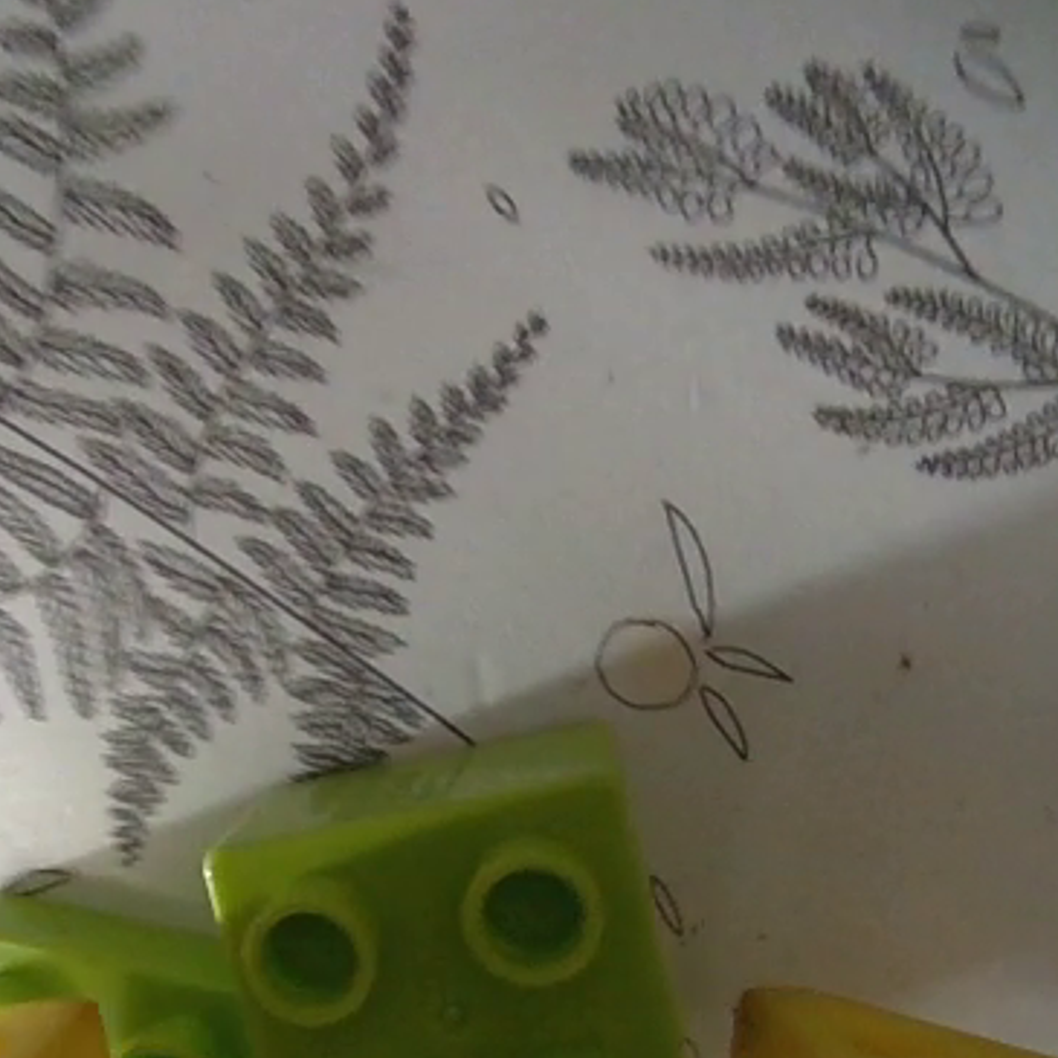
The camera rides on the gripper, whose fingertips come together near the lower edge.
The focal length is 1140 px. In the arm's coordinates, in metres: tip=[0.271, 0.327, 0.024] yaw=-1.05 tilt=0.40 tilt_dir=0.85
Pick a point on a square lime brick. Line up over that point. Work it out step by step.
Square lime brick: at (444, 984)
Going straight down, the gripper lands at: (422, 1050)
Gap right in the picture ≈ 0.003 m
Gap up in the picture ≈ 0.010 m
Picture right, in the arm's axes = (cos(yaw), sin(yaw)) = (cos(-1.05), sin(-1.05)) = (0.498, -0.867)
Picture up, in the arm's axes = (-sin(yaw), cos(yaw)) = (0.867, 0.498)
Move = gap right · picture right + gap up · picture up = 0.003 · (0.498, -0.867) + 0.010 · (0.867, 0.498) = (0.010, 0.002) m
Target = tip + move = (0.271, 0.327) + (0.010, 0.002) = (0.281, 0.329) m
Distance to move = √(0.010² + 0.002²) = 0.010 m
Lined up before the move (within 0.02 m)? 0.010 < 0.02, so yes
